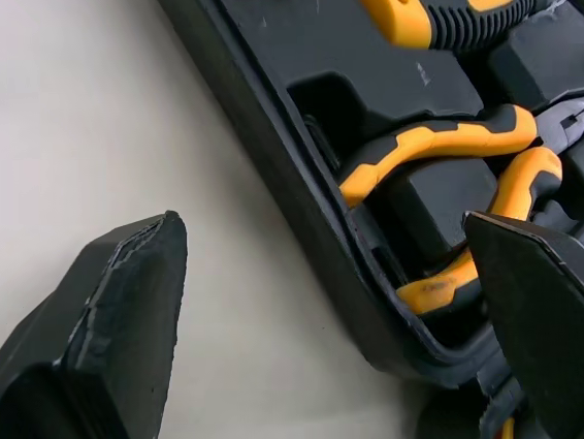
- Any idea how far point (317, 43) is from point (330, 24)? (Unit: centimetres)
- 1.1 centimeters
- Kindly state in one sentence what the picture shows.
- The picture shows the fingers of a gripper near a black tool case that holds orange and black handled tools on a pale surface.
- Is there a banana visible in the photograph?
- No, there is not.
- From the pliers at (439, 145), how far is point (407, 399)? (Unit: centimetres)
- 7.7 centimeters
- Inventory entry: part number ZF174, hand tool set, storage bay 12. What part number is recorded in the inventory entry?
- ZF174
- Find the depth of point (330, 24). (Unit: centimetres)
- 12.0 centimeters
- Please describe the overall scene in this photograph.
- A black plastic tool case rests on a pale, smooth surface, with a pair of pliers with orange and black handles fitted into its moulded recesses. Part of another orange and black handle is visible near the top edge. Two dark gripper fingers with worn edges appear at the lower left and the right of the view.
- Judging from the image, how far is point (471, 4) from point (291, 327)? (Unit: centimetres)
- 13.3 centimeters
